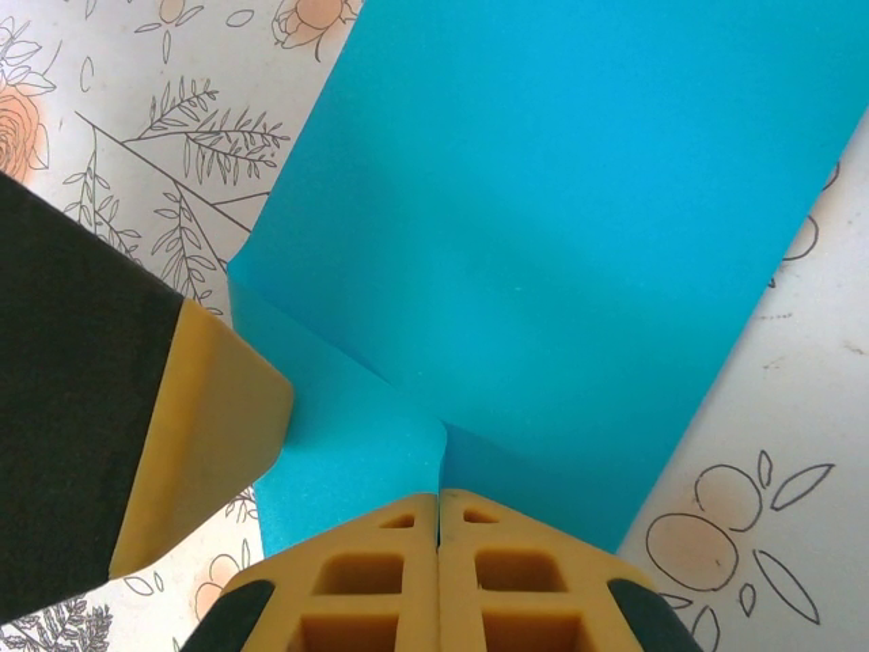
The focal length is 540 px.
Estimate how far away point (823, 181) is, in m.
0.081
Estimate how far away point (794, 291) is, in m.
0.081
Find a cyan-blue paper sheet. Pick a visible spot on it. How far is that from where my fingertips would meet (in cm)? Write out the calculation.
Where the fingertips would meet: pixel (439, 520), depth ≈ 9.4 cm
Cyan-blue paper sheet: pixel (535, 211), depth ≈ 9.6 cm
Ahead = object depth - fingertip depth = 9.6 - 9.4 = 0.2 cm
Right of the fingertips ≈ 1.7 cm
Down from the fingertips ≈ -5.5 cm
Straight-line distance = √(ahead² + right² + down²) = √(0.2² + 1.7² + (-5.5)²) = 5.8 cm
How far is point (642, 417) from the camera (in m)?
0.085
